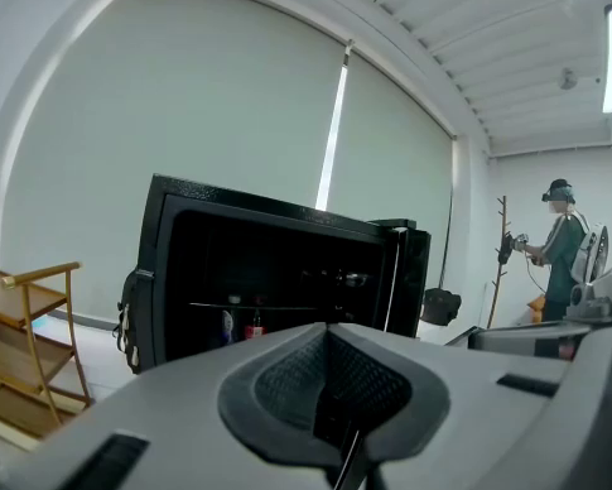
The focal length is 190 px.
* **the red-labelled bottle at (256, 325) camera depth:** 0.494 metres
* **point (362, 107) camera depth:** 1.173 metres
* **point (153, 244) camera depth:** 0.186 metres
* **point (229, 105) camera depth:** 0.800 metres
